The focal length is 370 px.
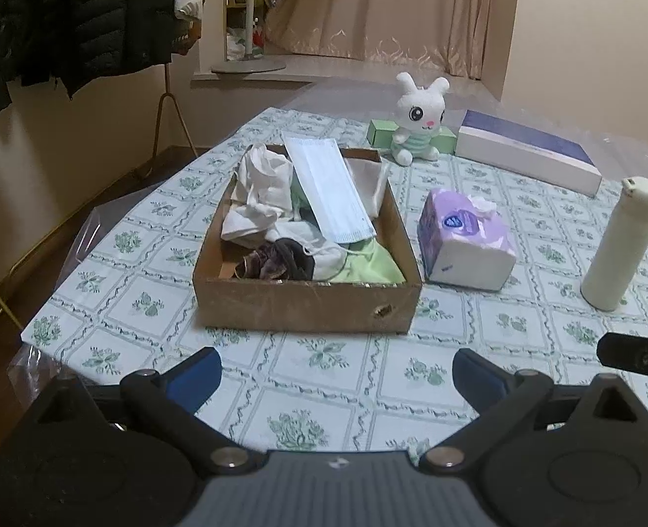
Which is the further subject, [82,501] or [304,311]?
[304,311]

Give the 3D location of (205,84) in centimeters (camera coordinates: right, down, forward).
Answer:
(-60.4, -89.4, 162.7)

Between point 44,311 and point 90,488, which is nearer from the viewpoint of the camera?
point 90,488

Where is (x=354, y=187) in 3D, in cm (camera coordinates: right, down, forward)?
(3.9, -9.9, 47.6)

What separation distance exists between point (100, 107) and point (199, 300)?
4.524 feet

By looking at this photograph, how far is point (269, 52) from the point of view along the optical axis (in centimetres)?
213.2

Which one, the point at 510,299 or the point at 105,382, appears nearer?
the point at 105,382

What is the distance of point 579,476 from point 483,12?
7.538 ft

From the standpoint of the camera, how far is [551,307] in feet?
1.292

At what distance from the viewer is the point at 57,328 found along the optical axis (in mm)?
326

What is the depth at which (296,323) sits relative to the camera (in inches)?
13.70

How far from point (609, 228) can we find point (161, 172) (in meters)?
1.852

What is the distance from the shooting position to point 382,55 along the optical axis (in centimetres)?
198.8

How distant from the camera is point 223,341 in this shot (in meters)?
0.345

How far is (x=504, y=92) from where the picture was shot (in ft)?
4.309

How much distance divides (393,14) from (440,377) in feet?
7.271

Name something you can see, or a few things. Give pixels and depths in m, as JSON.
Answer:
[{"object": "cardboard box", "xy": [306, 303], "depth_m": 0.331}]

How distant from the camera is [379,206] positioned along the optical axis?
18.36 inches
